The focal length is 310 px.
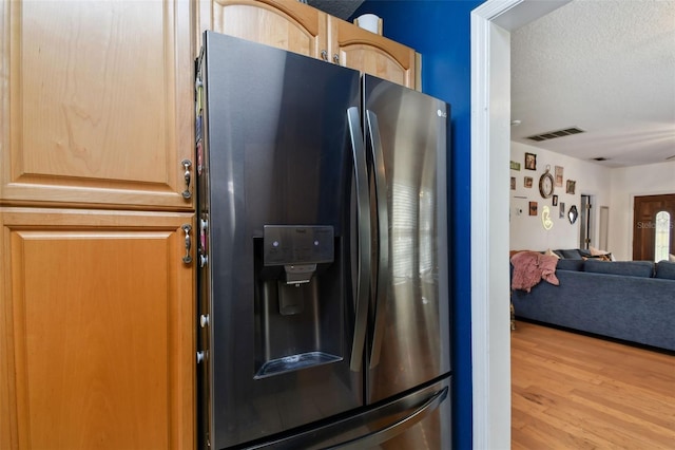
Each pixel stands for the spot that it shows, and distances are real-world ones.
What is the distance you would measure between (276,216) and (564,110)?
4.23m

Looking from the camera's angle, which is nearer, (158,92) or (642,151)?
(158,92)

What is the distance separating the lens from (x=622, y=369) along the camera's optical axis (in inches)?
104

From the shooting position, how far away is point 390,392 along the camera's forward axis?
3.34 ft

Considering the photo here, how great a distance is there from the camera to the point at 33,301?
0.75 metres

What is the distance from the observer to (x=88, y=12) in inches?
31.9

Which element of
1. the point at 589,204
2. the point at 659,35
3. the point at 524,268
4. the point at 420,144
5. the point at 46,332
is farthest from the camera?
the point at 589,204

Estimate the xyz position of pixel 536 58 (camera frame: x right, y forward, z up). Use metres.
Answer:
(1.64, 2.56, 1.37)

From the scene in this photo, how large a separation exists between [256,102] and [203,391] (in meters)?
0.85

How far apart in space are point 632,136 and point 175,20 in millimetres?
6241

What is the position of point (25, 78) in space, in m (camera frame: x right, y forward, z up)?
(-0.75, 0.75, 0.35)

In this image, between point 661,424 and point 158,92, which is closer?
point 158,92

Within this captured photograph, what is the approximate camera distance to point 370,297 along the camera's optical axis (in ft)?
3.10

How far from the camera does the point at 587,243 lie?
655cm

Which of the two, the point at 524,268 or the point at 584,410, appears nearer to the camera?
the point at 584,410

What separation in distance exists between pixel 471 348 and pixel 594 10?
227cm

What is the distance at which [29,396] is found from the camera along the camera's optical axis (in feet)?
2.44

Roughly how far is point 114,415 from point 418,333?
92 cm

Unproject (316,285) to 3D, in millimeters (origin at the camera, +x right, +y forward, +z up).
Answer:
(-64, 958, -188)

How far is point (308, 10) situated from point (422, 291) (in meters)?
1.10

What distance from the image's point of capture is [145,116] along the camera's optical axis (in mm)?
871

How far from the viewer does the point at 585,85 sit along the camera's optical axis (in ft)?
9.96

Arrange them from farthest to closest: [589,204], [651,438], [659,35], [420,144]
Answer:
[589,204]
[659,35]
[651,438]
[420,144]
